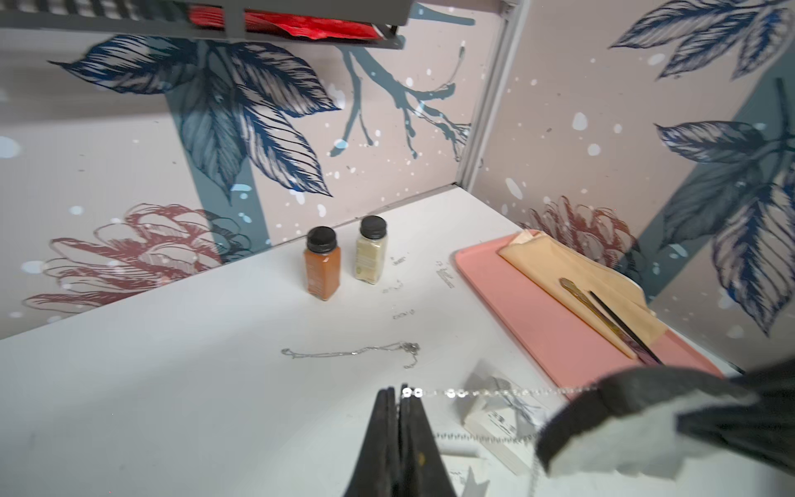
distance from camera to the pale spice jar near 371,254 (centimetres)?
Roughly 44.1 centimetres

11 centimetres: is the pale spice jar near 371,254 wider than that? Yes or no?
No

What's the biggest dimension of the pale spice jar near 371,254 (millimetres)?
Roughly 111 millimetres

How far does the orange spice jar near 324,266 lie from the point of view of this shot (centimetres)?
Roughly 39.8 centimetres

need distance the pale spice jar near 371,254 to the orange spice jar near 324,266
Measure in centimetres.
Roughly 7.9 centimetres

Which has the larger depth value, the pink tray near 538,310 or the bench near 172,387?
The pink tray

